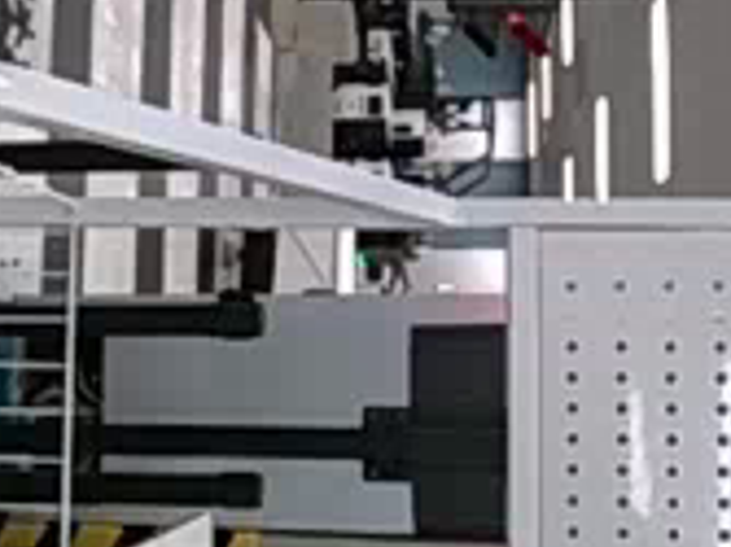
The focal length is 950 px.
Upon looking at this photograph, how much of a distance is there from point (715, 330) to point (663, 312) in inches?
1.08

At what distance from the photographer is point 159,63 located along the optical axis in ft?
12.521

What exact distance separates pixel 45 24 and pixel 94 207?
2.458m

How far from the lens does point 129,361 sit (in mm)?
2201

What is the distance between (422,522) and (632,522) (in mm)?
1003

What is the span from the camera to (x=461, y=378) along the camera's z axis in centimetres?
145.7

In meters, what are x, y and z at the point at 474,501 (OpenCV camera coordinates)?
(0.161, 0.341, 1.426)

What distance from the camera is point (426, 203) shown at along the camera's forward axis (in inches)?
19.34

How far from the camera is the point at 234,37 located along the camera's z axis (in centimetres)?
507.1

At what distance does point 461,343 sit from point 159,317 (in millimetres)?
553

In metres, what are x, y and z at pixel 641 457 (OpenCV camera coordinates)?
(0.140, 0.095, 0.494)

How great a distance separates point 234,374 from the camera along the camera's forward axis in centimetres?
218.4

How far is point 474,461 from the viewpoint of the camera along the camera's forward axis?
138.2 centimetres

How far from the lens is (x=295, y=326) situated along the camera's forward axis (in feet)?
7.190

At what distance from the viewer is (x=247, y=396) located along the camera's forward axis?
2174 millimetres

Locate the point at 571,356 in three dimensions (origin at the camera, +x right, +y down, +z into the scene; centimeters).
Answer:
(10.6, 4.4, 50.2)

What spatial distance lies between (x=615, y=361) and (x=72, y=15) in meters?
2.809
